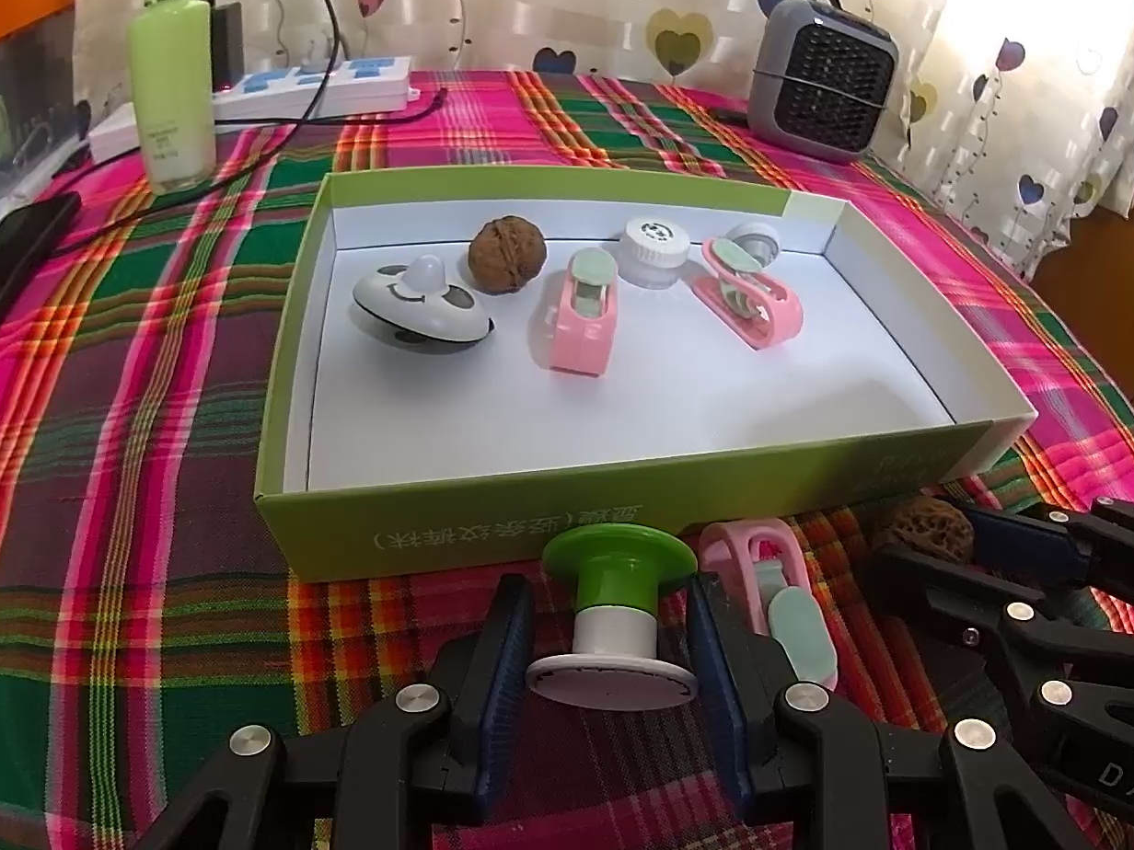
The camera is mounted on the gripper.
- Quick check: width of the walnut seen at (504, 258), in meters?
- about 0.028 meters
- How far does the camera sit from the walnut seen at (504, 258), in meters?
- about 0.185 meters
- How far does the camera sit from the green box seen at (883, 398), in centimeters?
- about 20.4 centimeters
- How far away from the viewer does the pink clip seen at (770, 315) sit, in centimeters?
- about 19.2 centimeters
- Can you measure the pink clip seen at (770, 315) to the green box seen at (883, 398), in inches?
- about 2.3 inches
